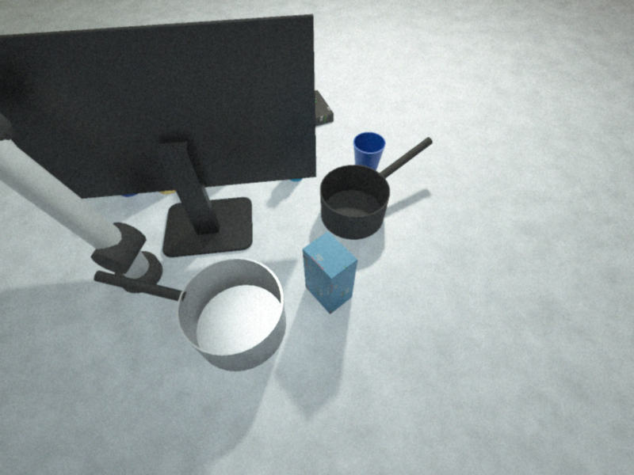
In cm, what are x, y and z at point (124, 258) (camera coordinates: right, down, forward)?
(-38.6, 4.2, 73.7)

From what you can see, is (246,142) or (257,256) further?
(257,256)

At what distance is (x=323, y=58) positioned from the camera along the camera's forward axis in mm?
1392

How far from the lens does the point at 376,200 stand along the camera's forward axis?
0.981 m

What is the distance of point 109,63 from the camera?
57.6 centimetres

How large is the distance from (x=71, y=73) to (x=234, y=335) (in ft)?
1.800

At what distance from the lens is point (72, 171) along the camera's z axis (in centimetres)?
74.2

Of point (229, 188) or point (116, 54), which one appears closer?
point (116, 54)

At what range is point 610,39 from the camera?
1.448m

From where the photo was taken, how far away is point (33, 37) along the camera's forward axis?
0.534 meters

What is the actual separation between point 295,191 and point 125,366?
0.572 metres

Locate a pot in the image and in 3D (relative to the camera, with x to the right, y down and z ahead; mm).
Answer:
(359, 196), at (114, -110, 990)

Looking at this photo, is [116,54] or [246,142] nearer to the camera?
[116,54]

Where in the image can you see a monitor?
(169, 108)

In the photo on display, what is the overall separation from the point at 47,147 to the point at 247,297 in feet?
1.580

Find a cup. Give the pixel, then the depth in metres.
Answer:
[368,146], 1.025 metres

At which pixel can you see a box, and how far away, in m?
(329,271), 0.678 m

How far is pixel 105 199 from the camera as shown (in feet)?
3.283

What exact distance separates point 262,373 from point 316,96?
875 mm

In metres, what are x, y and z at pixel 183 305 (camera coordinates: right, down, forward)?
(-0.260, 0.134, 0.716)

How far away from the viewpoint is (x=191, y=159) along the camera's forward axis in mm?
728
